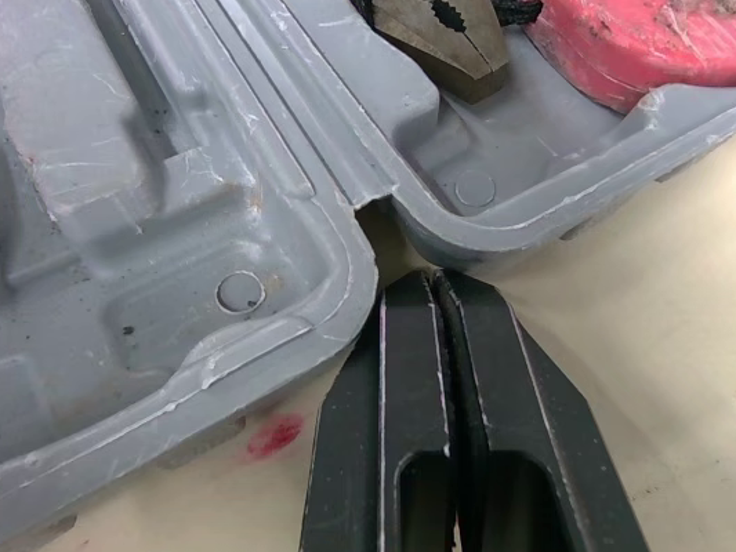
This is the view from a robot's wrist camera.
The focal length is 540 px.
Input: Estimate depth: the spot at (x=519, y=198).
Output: 8.6 cm
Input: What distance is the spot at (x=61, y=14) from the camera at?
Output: 10.3 cm
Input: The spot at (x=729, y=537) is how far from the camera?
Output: 8.6 cm
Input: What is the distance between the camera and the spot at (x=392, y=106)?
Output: 9.7 cm
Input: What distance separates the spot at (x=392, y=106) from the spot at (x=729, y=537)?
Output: 9.0 cm
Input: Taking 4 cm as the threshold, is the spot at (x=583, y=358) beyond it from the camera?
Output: Yes
